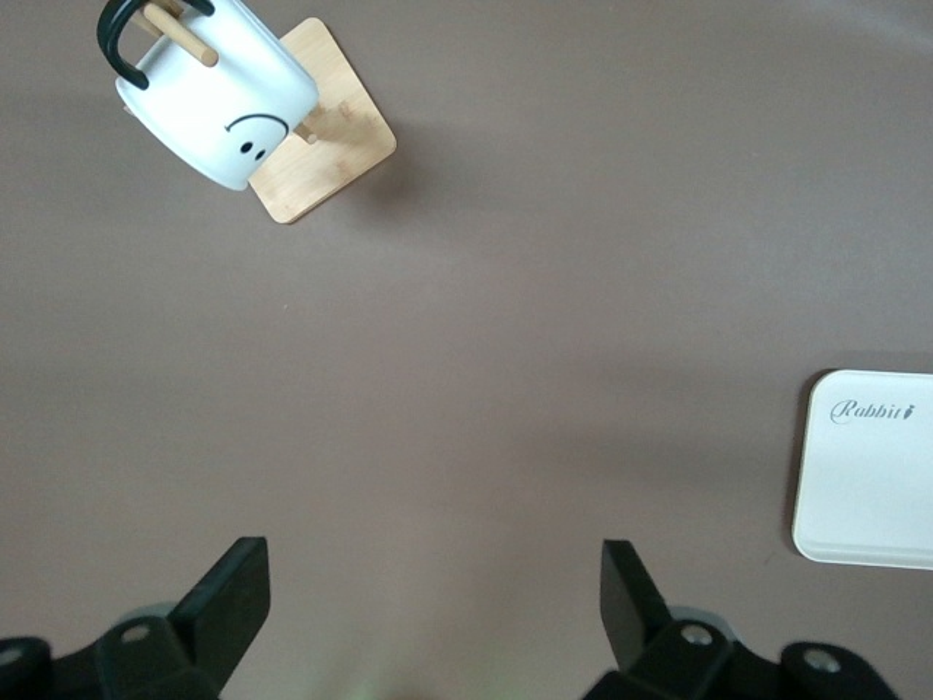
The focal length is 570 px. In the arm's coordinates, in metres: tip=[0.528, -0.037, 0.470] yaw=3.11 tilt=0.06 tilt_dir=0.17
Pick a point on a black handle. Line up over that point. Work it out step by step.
Black handle: at (108, 29)
Going straight down, the gripper lands at: (487, 368)
Gap right in the picture: about -0.186 m
Gap up in the picture: about 0.225 m
Picture right, in the arm's axes = (cos(yaw), sin(yaw)) = (cos(3.11), sin(3.11)) = (-1.000, 0.032)
Picture up, in the arm's axes = (-sin(yaw), cos(yaw)) = (-0.032, -1.000)
Move = gap right * picture right + gap up * picture up = -0.186 * (-1.000, 0.032) + 0.225 * (-0.032, -1.000) = (0.179, -0.231) m
New position = tip + move = (0.528, -0.037) + (0.179, -0.231) = (0.707, -0.268) m
Distance to move = sqrt(0.179^2 + (-0.231)^2) = 0.292 m
Lined up before moving (within 0.02 m)? 0.292 >= 0.02, so no
